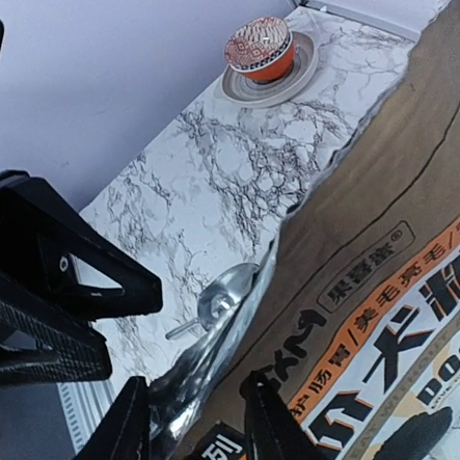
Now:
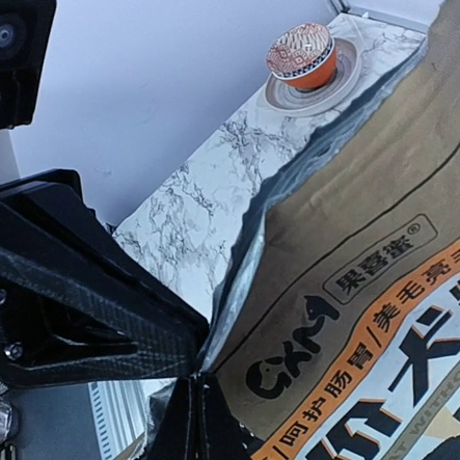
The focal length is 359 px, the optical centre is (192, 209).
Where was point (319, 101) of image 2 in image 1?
[275, 93]
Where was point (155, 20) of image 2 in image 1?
[114, 10]
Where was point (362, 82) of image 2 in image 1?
[319, 75]
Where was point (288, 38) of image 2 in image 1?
[246, 31]
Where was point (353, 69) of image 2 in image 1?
[310, 62]
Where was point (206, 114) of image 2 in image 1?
[162, 104]
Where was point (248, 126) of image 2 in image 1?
[205, 116]
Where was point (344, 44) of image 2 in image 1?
[301, 37]
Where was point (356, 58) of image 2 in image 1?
[313, 52]
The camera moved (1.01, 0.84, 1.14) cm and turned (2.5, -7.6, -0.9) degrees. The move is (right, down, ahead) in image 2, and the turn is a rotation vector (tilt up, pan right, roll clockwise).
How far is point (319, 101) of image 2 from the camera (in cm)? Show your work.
Same point in image 1: (275, 93)
Lens distortion: too large to triangulate
Depth ≈ 53.0 cm
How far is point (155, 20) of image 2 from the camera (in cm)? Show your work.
Same point in image 1: (114, 10)
Lens distortion: too large to triangulate
Depth ≈ 60.0 cm
